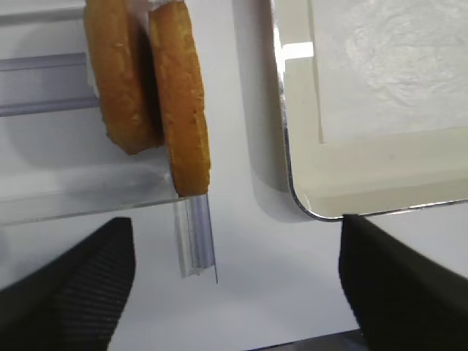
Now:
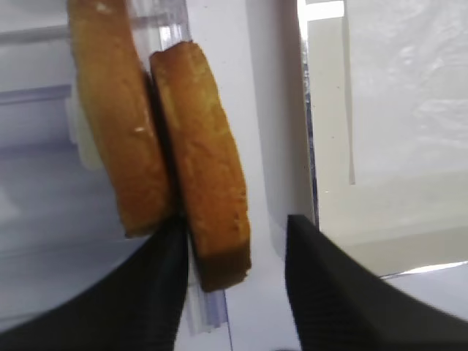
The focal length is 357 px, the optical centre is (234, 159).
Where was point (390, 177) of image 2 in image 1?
[353, 138]
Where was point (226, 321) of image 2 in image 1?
[213, 263]
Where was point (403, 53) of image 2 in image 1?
[358, 34]
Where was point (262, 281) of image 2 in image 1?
[245, 229]
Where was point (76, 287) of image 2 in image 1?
[86, 226]
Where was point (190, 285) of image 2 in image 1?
[183, 229]
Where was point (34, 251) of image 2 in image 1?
[53, 192]
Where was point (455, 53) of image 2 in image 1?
[402, 34]
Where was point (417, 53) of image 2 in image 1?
[370, 34]
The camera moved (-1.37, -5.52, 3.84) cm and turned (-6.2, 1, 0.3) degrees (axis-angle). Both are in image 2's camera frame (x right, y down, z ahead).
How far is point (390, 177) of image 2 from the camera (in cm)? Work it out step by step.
Match in image 1: (353, 138)
Lens distortion: small
Without the rotation = (353, 138) rotated by (6.2, -1, -0.3) degrees = (347, 98)
Shift in y = 98 - 177 = -79 px
Pixels from centre = 98 - 159 = -61 px
Depth = (focal length · move down - pixels from centre · move ahead) / shift = (357 · (-5.52) - (-61) · 3.84) / (-79) = (-1970.64 - (-234.24)) / (-79) = -1736.4 / (-79) = 22.0 cm
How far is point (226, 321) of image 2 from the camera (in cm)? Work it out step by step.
Match in image 1: (213, 263)
Lens distortion: small
Without the rotation = (213, 263) rotated by (6.2, -1, -0.3) degrees = (208, 222)
Shift in y = 222 - 321 = -99 px
Pixels from centre = 222 - 159 = 63 px
Depth = (focal length · move down - pixels from centre · move ahead) / shift = (357 · (-5.52) - 63 · 3.84) / (-99) = (-1970.64 - 241.92) / (-99) = -2212.56 / (-99) = 22.3 cm
